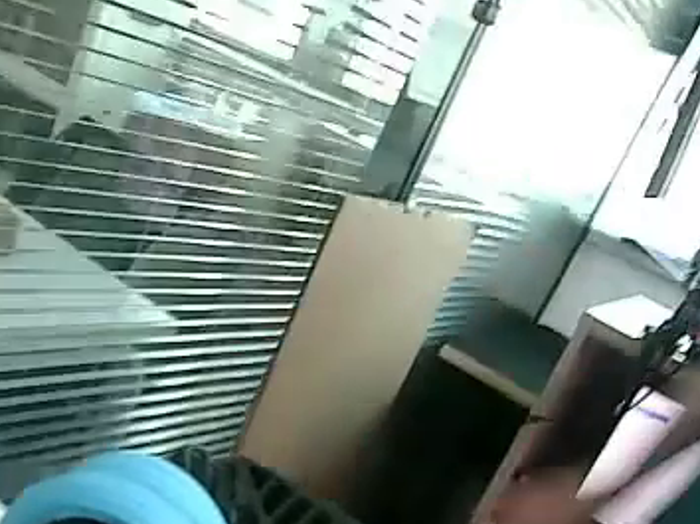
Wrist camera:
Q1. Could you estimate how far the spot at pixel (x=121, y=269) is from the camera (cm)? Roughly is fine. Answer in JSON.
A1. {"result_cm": 102}

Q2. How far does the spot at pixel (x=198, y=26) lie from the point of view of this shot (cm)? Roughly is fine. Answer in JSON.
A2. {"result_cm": 96}

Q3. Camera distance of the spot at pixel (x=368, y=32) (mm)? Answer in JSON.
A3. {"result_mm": 1168}

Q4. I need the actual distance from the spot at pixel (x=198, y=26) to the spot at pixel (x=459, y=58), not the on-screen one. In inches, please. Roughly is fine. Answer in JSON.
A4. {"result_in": 20}

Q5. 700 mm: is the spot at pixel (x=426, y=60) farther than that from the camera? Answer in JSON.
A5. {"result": true}

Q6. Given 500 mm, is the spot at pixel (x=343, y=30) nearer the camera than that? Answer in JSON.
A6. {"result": false}

